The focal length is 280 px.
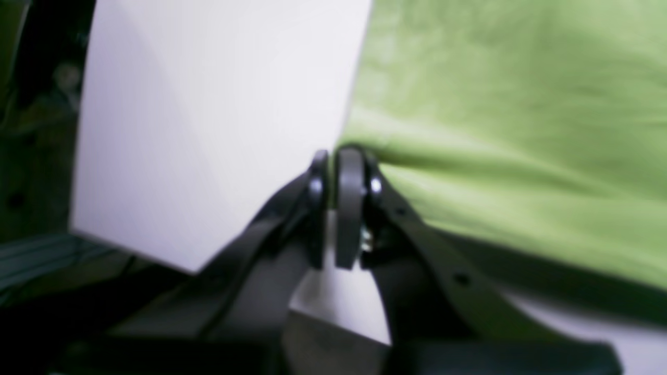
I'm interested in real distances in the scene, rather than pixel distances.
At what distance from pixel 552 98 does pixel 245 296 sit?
0.19 meters

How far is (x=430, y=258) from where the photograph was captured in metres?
0.07

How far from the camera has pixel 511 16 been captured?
16.1 centimetres

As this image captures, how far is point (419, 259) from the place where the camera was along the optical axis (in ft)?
0.23

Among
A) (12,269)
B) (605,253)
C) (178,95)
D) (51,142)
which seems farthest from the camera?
(51,142)

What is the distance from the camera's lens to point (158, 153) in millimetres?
217

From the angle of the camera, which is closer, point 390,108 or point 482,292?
point 482,292

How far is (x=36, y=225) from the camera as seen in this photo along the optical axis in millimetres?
1601

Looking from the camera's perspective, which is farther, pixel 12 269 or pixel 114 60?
pixel 12 269

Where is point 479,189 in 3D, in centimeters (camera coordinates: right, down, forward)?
(8.0, -0.1, 16.1)

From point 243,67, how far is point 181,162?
0.279 feet

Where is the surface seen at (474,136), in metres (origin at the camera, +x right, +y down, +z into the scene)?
(0.080, -0.032, 0.167)

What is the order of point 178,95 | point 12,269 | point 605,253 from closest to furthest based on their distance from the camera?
point 605,253 → point 178,95 → point 12,269

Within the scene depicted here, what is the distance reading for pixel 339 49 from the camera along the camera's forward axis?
0.18m

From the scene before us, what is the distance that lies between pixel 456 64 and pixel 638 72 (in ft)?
0.30

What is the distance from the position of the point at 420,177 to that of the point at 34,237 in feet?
2.40

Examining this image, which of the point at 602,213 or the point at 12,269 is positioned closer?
the point at 602,213

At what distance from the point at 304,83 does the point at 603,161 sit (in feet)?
0.59

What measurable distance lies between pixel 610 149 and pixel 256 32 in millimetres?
226

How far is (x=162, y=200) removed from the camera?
0.726ft

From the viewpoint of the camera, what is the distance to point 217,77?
201 millimetres

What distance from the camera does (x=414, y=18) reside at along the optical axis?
6.76 inches

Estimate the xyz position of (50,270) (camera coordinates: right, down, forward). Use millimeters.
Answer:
(-580, 160, 558)
